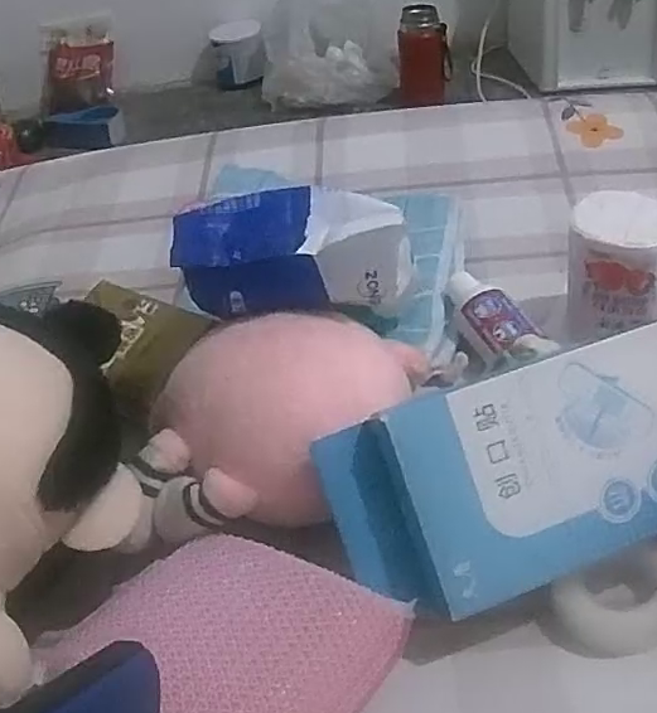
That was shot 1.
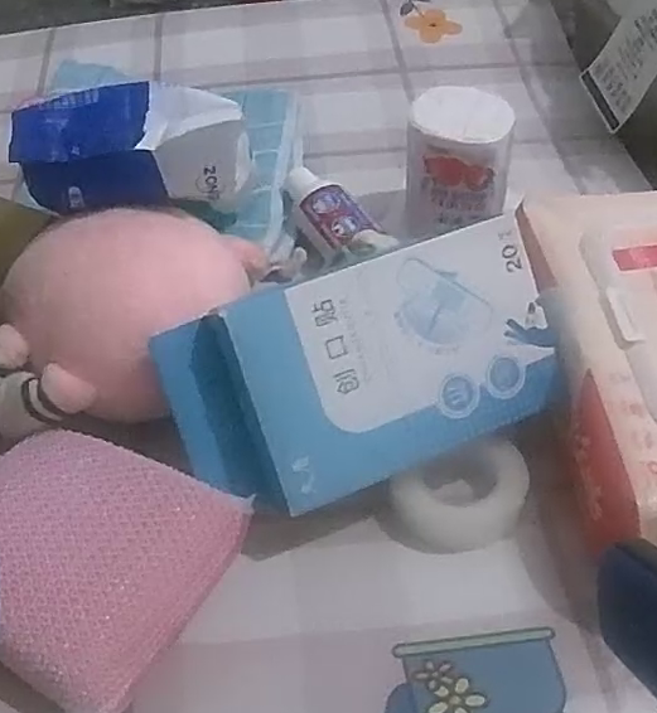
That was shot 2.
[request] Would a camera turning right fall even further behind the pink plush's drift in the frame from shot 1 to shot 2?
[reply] yes
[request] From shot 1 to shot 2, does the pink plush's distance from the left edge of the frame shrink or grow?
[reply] shrink
